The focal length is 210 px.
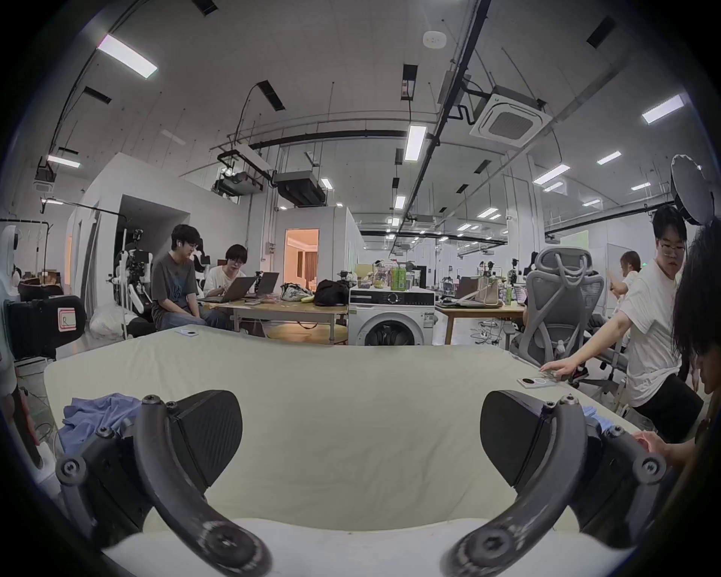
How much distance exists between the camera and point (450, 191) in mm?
7979

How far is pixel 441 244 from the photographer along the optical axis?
8032mm

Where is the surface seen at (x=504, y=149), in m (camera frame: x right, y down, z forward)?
(4.596, -4.435, 4.825)

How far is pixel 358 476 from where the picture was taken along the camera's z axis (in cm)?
29.0

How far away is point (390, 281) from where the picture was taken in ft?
4.845

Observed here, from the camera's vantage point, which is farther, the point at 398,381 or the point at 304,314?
the point at 304,314

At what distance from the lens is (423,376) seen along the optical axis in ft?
2.403

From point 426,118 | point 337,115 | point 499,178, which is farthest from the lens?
point 499,178

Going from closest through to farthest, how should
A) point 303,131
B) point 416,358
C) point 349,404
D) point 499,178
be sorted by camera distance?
point 349,404
point 416,358
point 303,131
point 499,178

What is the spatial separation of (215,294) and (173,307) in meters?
0.418

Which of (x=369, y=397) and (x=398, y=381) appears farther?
(x=398, y=381)

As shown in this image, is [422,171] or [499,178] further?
[499,178]

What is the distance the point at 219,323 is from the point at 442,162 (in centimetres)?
807.7

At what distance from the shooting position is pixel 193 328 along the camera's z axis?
107.5 cm

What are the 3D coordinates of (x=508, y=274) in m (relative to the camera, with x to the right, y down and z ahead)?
(3.753, -0.365, 4.583)

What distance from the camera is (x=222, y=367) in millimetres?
670

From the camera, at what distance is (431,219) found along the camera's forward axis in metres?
8.113

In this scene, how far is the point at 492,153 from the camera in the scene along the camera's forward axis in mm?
5240

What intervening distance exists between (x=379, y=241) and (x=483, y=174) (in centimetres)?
505.4

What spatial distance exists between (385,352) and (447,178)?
859.1 centimetres

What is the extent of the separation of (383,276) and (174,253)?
1711mm

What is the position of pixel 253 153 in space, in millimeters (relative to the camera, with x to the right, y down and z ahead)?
(-2194, -2774, 3467)

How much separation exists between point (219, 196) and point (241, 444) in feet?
20.840
